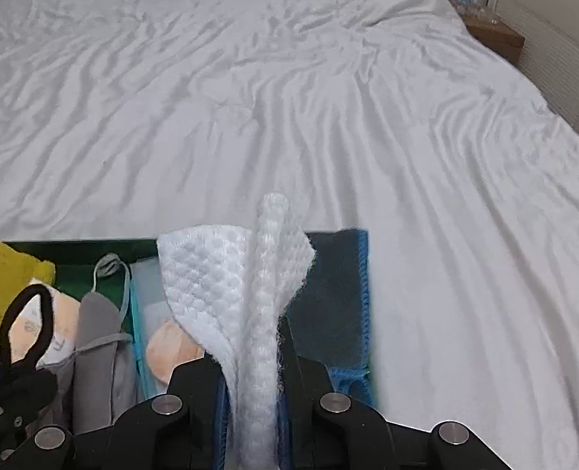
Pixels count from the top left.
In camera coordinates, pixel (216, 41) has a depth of 46.5 centimetres.
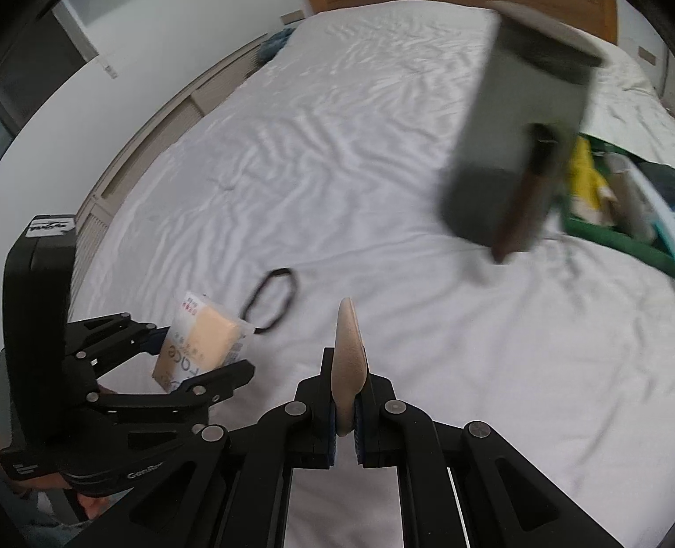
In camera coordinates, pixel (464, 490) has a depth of 5.1 centimetres.
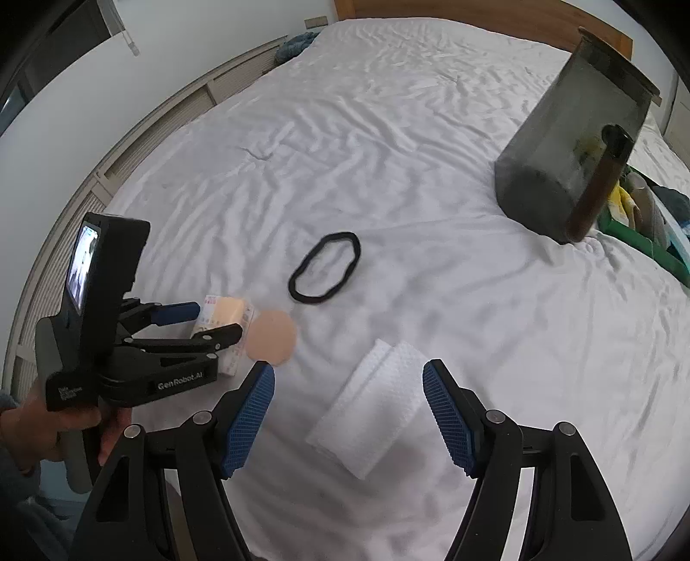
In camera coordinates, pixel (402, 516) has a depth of 15.9 centimetres.
